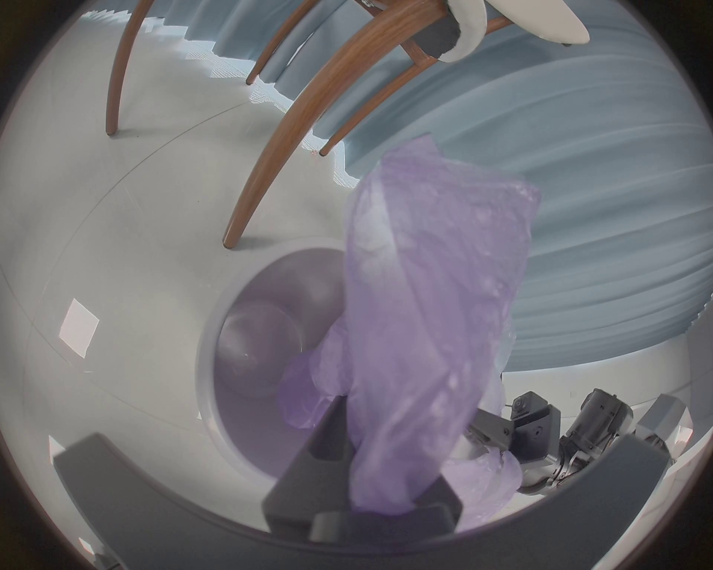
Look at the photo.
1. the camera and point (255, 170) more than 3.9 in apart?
Yes
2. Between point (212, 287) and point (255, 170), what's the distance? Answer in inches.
8.5 in
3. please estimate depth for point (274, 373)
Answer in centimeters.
33.1 cm
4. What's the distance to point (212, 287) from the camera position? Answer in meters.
0.283 m
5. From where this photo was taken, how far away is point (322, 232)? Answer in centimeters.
48.3 cm
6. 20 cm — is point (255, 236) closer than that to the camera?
No
